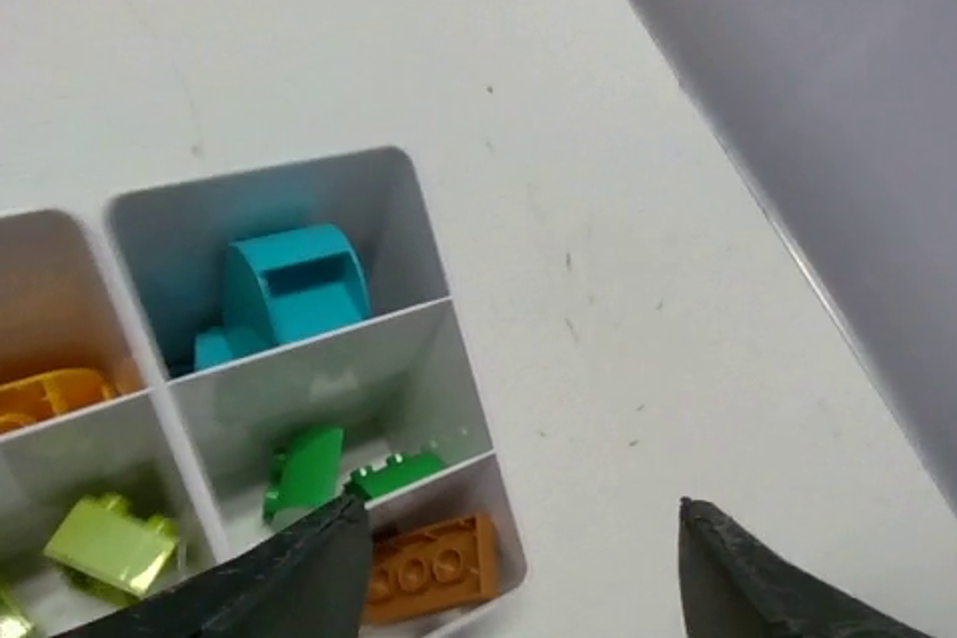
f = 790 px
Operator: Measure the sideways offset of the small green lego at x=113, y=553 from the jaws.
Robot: Left by 12.7 centimeters.
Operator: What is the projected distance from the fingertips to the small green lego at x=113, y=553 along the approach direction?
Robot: Approx. 3.8 centimeters.
